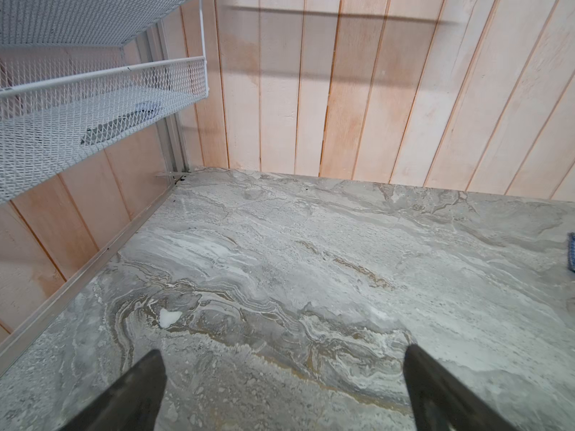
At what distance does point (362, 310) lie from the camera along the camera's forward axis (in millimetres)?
237

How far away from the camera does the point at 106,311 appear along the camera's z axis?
226mm

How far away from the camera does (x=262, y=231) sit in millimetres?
326

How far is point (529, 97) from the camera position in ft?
1.25

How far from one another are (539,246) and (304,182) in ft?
1.11

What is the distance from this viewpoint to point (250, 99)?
1.423 ft

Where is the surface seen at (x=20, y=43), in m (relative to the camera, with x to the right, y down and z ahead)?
(-0.252, -0.152, 0.227)

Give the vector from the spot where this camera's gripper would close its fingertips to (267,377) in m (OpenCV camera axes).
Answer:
(-0.014, 0.066, 0.095)

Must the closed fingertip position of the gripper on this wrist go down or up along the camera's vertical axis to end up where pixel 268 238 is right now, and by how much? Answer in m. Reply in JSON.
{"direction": "up", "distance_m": 0.024}

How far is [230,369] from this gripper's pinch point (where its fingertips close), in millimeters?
123

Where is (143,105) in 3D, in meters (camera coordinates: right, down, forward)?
(-0.148, -0.105, 0.248)

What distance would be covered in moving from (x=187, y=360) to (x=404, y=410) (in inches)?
6.71

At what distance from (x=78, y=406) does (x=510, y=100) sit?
62.0cm

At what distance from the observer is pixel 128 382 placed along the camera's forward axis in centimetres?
7.3

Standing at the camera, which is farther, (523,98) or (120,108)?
(523,98)

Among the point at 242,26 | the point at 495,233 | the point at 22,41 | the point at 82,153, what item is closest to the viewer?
the point at 82,153

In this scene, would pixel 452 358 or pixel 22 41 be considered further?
pixel 22 41

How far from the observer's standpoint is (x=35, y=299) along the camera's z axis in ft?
0.89

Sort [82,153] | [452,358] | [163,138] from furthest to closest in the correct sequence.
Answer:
1. [163,138]
2. [452,358]
3. [82,153]

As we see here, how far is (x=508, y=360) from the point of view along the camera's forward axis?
8.11 inches

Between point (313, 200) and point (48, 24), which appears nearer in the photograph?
point (48, 24)

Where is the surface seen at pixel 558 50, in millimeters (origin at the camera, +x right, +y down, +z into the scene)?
(381, -218, 352)

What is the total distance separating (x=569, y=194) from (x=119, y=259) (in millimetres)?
724

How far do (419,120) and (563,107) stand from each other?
0.20 m

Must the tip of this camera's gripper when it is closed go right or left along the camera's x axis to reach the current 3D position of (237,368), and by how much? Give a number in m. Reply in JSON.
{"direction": "left", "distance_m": 0.039}

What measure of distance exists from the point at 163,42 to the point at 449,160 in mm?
524

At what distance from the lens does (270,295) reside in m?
0.25
